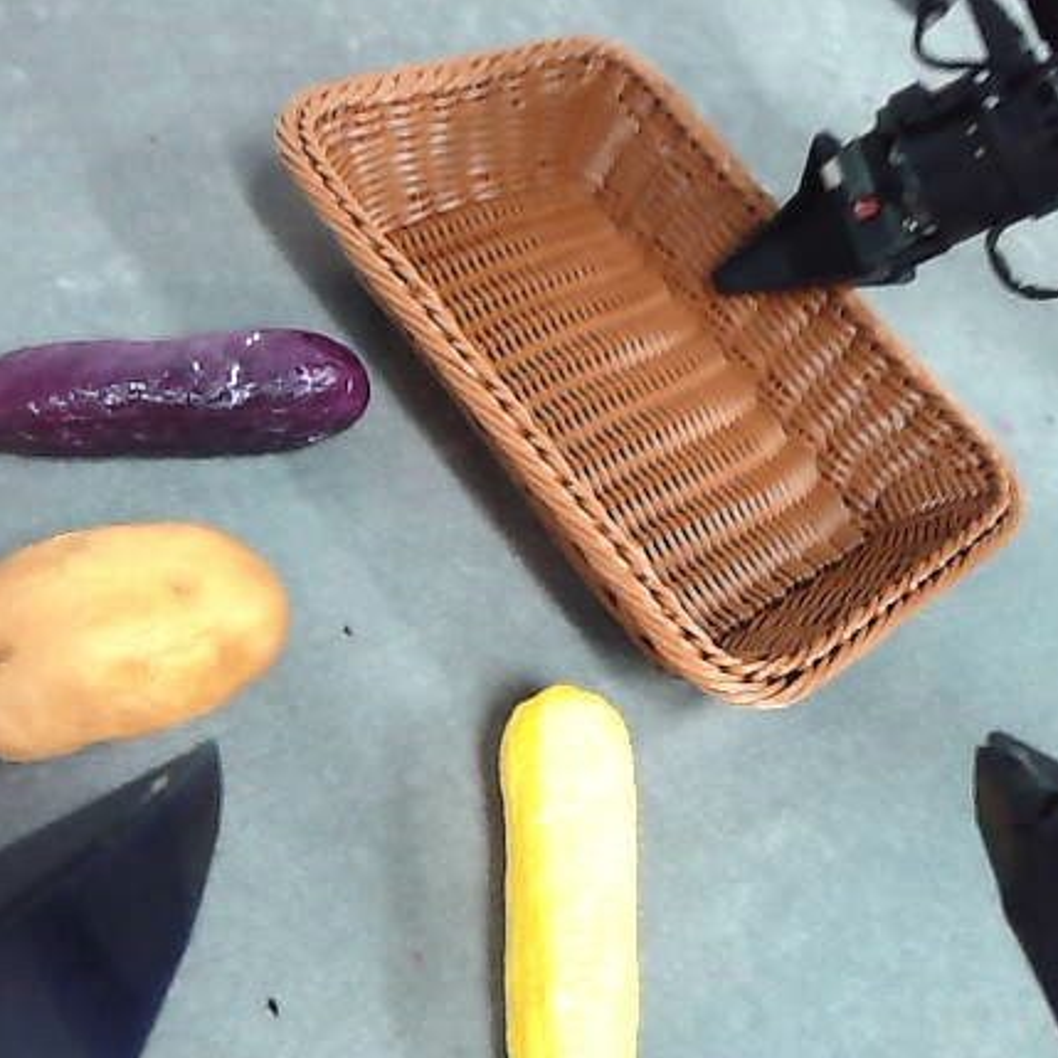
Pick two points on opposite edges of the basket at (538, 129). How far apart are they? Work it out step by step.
Actual size ≈ 29.8 cm
Edge pixels: (423, 65), (889, 633)
Size in the image = √((889 − 423)² + (633 − 65)²) = 735 px
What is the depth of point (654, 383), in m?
0.499
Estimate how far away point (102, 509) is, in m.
0.379
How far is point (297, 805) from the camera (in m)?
0.351
